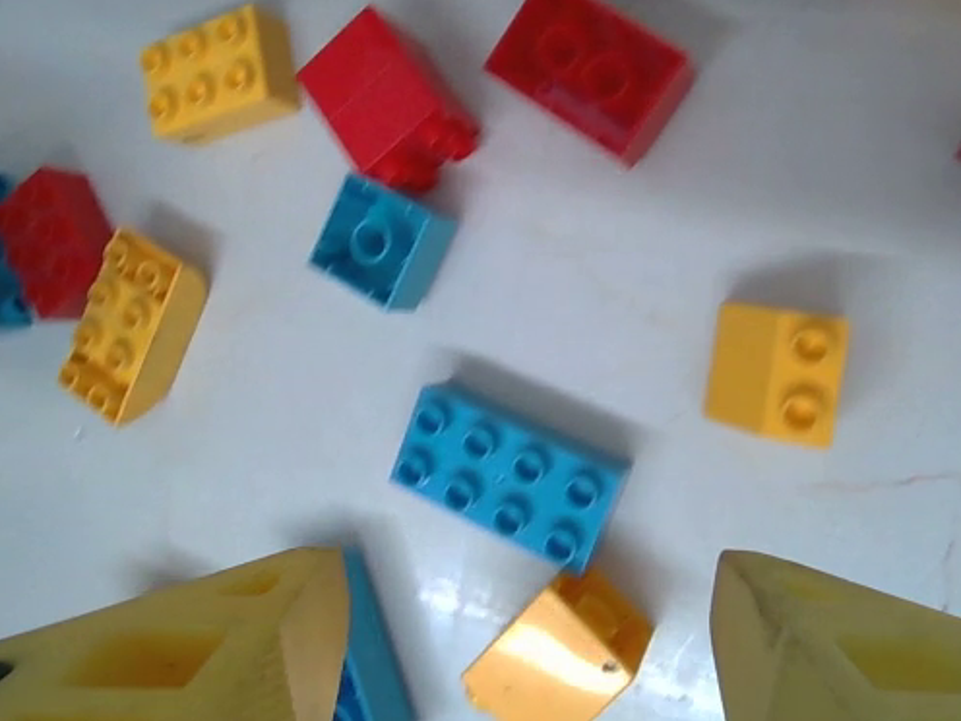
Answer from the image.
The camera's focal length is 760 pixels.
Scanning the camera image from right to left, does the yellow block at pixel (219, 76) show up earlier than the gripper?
no
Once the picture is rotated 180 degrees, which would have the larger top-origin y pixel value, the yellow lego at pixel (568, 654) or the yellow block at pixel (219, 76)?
the yellow block
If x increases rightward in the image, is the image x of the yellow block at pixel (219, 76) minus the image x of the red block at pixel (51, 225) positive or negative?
positive
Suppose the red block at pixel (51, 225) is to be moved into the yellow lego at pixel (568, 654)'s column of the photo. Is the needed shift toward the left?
no
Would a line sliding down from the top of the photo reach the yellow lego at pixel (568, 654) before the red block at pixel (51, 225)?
no
